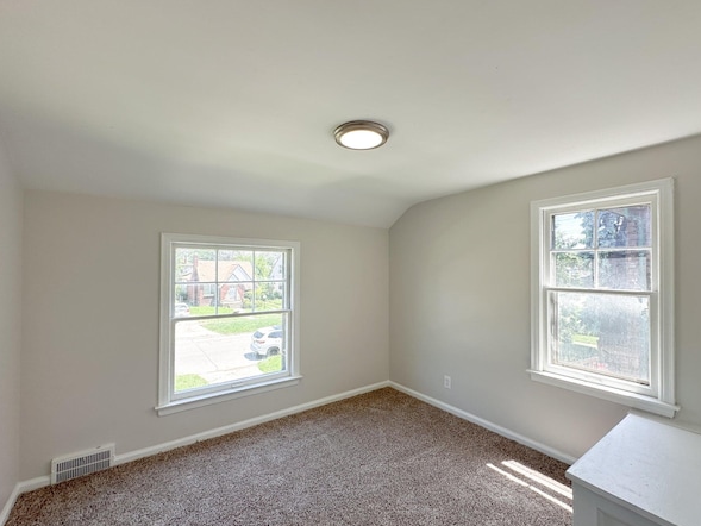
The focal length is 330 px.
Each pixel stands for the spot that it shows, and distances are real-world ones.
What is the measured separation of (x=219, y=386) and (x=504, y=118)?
3.01 m

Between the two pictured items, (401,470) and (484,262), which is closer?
(401,470)

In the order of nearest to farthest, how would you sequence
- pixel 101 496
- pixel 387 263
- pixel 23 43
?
pixel 23 43
pixel 101 496
pixel 387 263

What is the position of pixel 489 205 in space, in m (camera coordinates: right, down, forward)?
(1.27, -0.52, 2.94)

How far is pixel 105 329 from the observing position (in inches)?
96.0

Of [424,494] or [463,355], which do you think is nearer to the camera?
[424,494]

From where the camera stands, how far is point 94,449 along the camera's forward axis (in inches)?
93.0

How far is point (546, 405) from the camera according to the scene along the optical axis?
254 centimetres

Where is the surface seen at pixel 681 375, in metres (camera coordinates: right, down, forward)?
(1.99, 0.68, 1.93)

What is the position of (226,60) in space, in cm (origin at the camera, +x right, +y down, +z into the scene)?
(-46, -75, 122)

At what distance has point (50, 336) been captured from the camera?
2.26 metres

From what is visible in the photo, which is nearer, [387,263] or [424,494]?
[424,494]

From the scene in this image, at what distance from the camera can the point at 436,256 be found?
11.3ft

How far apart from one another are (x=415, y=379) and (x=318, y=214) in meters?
2.14

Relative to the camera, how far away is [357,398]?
3.69m

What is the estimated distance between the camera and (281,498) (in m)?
2.08

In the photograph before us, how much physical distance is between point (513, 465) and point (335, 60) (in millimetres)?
2829

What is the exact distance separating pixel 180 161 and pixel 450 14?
6.24 feet

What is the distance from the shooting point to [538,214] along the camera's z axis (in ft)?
8.55

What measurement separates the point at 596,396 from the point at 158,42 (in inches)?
124

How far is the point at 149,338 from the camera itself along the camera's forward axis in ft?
8.57

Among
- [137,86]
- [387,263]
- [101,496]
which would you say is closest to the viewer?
[137,86]

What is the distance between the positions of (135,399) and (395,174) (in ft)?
8.93
